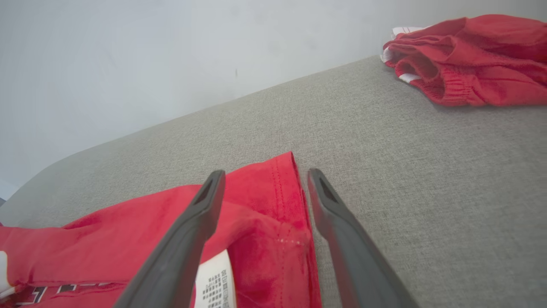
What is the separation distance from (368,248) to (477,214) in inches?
4.00

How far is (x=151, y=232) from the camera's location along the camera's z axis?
176 millimetres

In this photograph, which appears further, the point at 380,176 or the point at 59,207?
the point at 59,207

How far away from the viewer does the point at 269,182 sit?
176mm

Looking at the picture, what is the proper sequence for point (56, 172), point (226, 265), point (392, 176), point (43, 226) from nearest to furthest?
point (226, 265)
point (392, 176)
point (43, 226)
point (56, 172)

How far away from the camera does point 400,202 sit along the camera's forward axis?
13.5 centimetres

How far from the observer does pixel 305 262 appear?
0.12 metres

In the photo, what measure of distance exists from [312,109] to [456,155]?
0.14 metres

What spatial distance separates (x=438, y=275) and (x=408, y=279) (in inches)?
0.59

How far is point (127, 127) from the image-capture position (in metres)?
0.61

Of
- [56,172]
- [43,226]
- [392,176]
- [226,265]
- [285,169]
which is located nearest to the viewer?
[226,265]

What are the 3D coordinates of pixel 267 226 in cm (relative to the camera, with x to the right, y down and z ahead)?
(-0.4, 3.8, 14.0)

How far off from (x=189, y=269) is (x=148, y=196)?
180mm

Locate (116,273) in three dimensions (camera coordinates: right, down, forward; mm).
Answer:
(-119, 78, 154)

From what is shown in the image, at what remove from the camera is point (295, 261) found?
0.407ft

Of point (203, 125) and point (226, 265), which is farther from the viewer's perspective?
point (203, 125)

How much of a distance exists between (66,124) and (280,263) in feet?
2.70

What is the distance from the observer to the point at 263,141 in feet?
0.76

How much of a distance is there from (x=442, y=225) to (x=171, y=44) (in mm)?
570

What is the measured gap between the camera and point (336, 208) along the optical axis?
0.08 metres

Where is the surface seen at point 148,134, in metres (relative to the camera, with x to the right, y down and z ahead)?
(-0.233, -0.067, 0.386)

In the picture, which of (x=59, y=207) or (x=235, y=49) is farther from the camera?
(x=235, y=49)

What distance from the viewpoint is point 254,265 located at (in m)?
0.13
